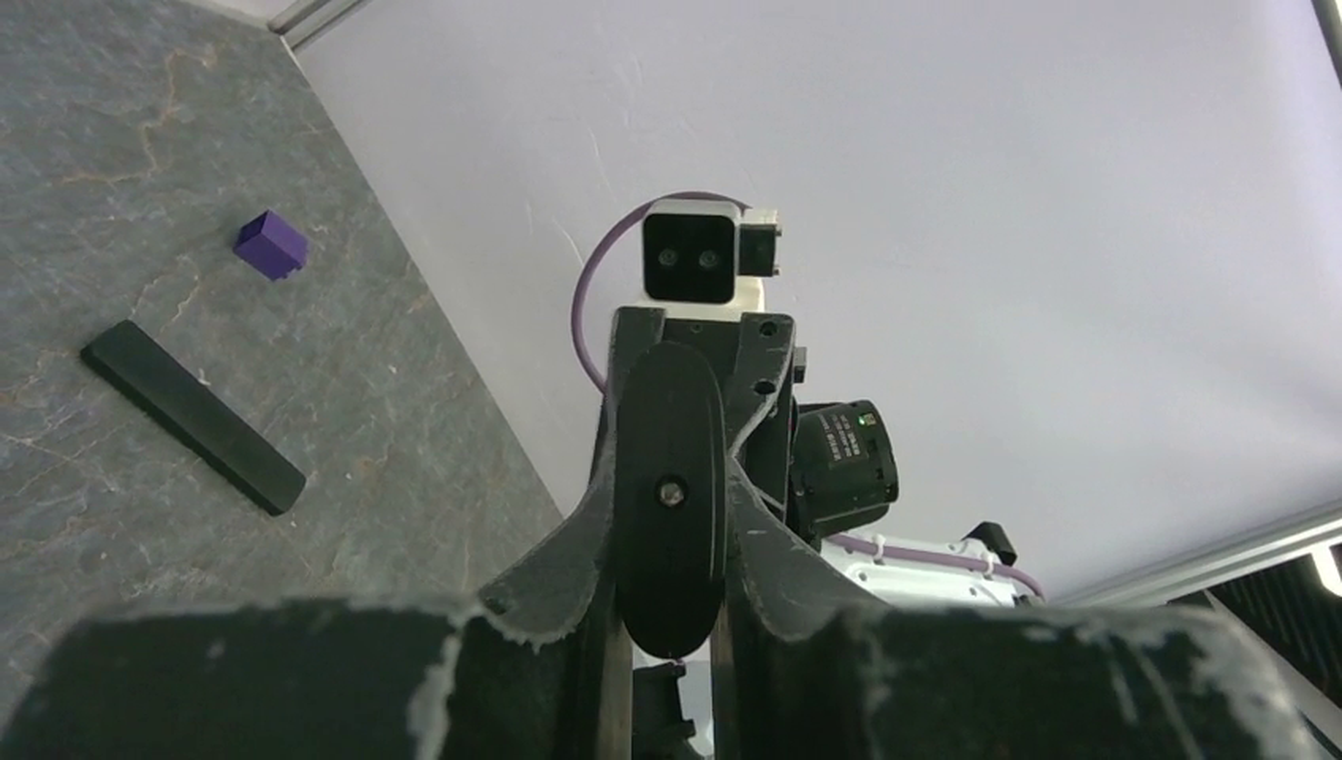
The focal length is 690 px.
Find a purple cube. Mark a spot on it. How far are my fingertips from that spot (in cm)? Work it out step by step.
Where the fingertips would meet: pixel (673, 467), depth ~ 14.9 cm
Purple cube: pixel (272, 244), depth ~ 53.4 cm
Forward = object depth - fingertip depth = 53.4 - 14.9 = 38.5 cm
Right of the fingertips ~ -32.0 cm
Down from the fingertips ~ -12.7 cm
Distance = sqrt(forward**2 + right**2 + down**2) = sqrt(38.5**2 + (-32.0)**2 + (-12.7)**2) = 51.6 cm
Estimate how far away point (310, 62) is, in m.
0.773
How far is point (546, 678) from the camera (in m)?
0.047
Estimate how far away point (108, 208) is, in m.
0.448
